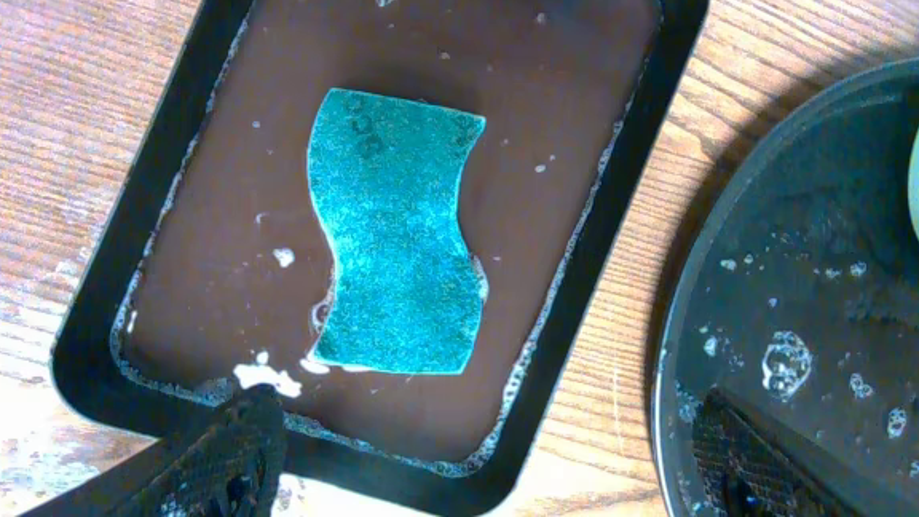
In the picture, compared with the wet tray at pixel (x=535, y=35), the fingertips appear lower.
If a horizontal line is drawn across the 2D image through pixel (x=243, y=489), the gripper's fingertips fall above it.
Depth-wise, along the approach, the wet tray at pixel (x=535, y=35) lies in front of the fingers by 0.192 m.
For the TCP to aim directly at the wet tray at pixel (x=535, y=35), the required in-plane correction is 0.021 m right and 0.047 m up.
